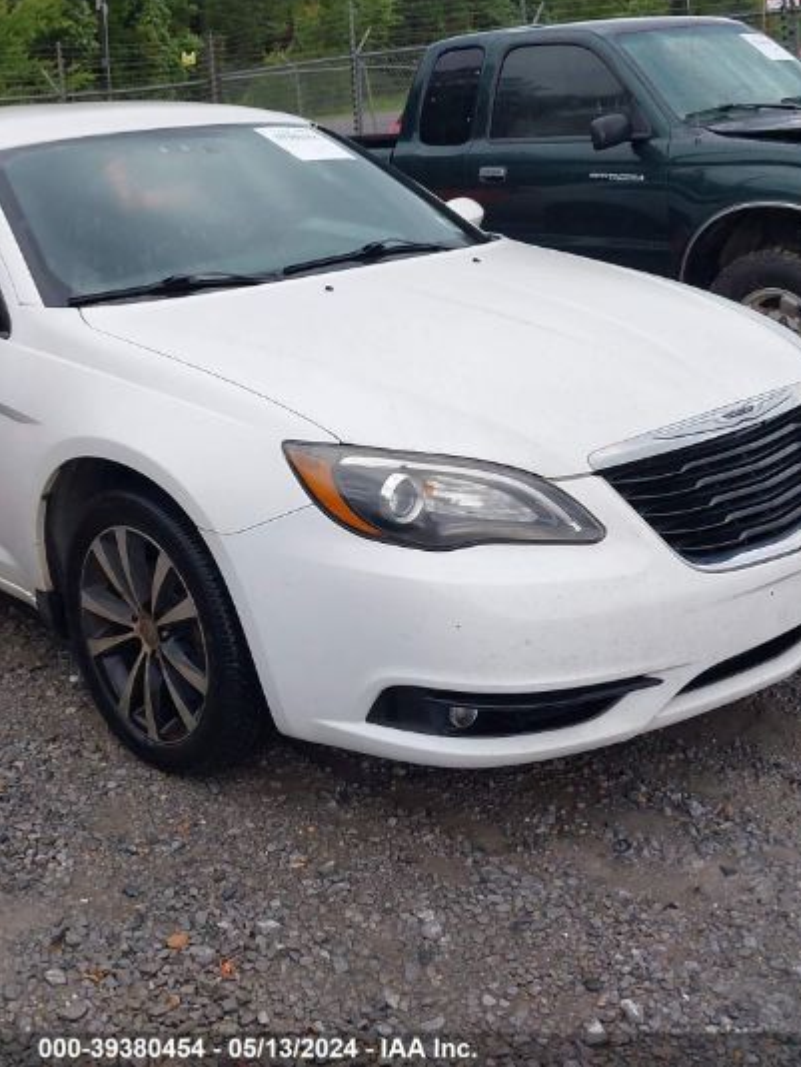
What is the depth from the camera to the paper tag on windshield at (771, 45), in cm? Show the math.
Opposite edges: (748, 32), (791, 62)
True size parallel to the image plane ~ 26.9 cm
Size in the image = sqrt((791 - 748)**2 + (62 - 32)**2) = 52 px
Focal length ~ 1390 px
Depth = focal length * true size / size in the image = 1390 * 26.9 / 52 = 719.1 cm
